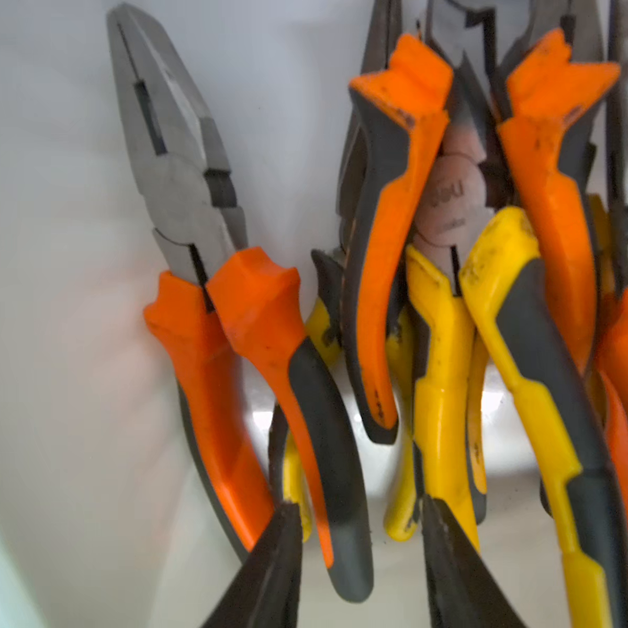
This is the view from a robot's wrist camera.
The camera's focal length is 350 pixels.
What left/right and up/down correction puts the orange-and-black pliers @ (225, 304) dead ahead of the jaws? Roughly is fine. Tell me briefly.
Move 32 millimeters left and 50 millimeters up.
Checking: how far is the orange-and-black pliers @ (225, 304) from my camera right now? Roughly is fine. Tell me briefly.
Looks like 89 millimeters.
